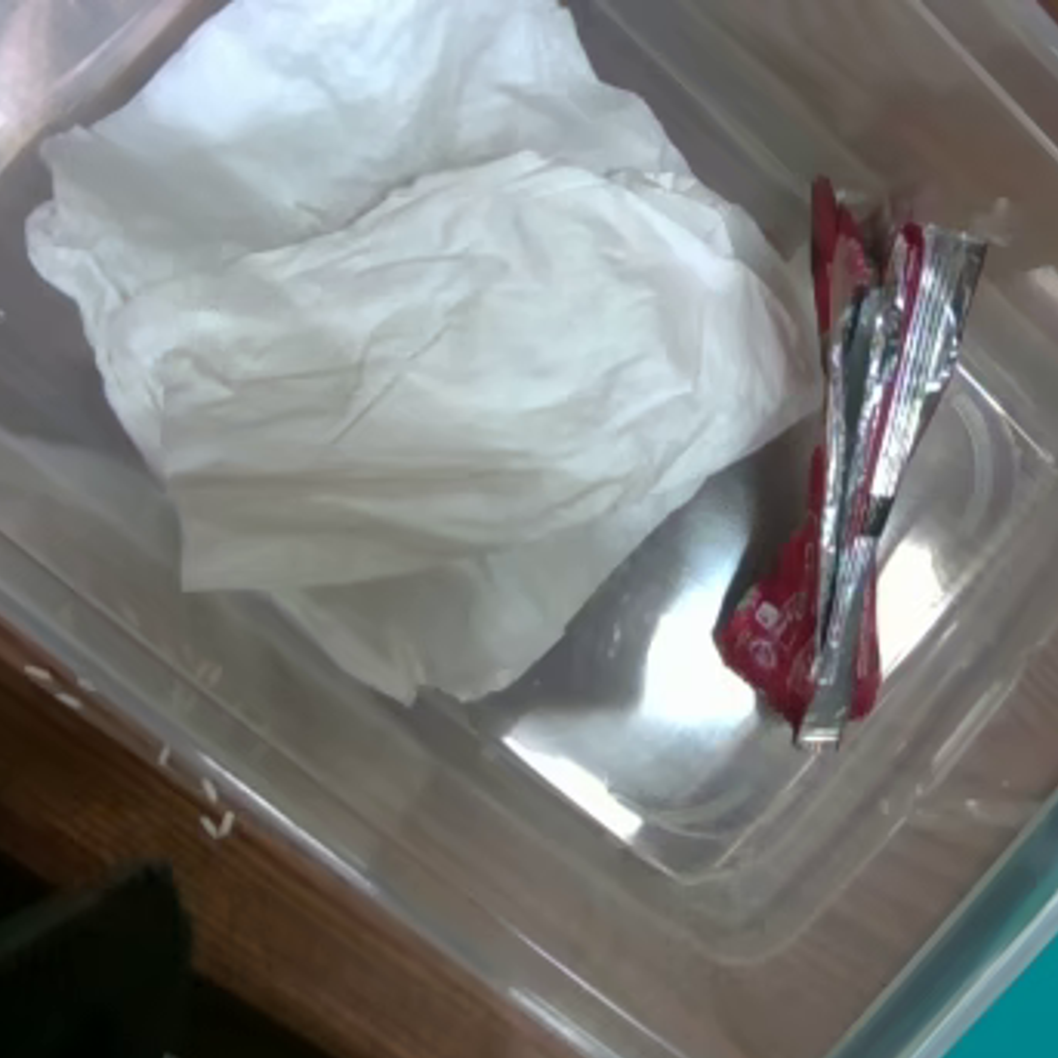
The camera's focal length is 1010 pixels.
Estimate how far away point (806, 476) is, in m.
0.273
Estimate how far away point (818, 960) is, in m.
0.286
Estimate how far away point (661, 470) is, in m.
0.238
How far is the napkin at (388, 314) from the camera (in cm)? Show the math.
Real size: about 15.5 cm
Edge pixels: (167, 63), (612, 567)
Size in the image = sqrt((612 - 167)^2 + (567 - 63)^2) = 672 px
Depth = focal length * real size / size in the image = 1010 * 15.5 / 672 = 23.3 cm
